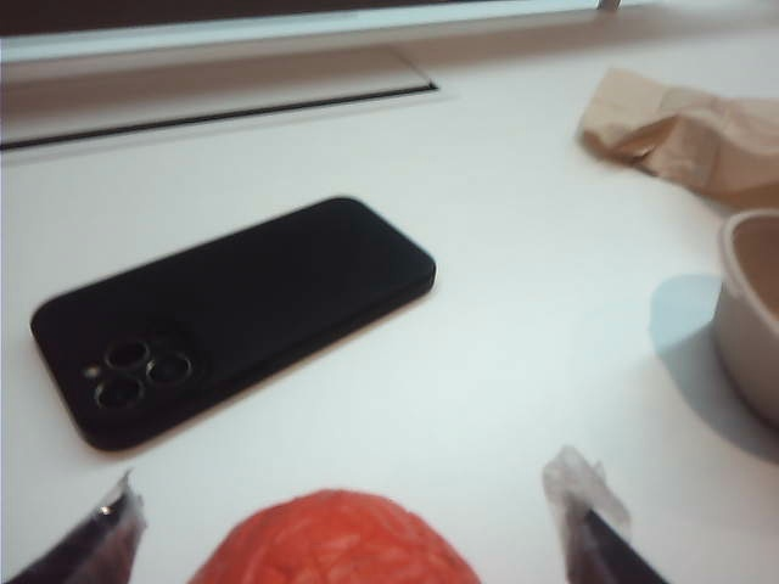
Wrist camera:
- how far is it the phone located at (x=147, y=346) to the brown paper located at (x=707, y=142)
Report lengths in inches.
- ~14.0 inches.
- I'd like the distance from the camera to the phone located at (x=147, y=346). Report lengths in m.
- ~0.212 meters.
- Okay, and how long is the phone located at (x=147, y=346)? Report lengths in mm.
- ~158 millimeters.
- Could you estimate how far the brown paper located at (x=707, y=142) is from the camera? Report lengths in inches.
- ~14.3 inches.
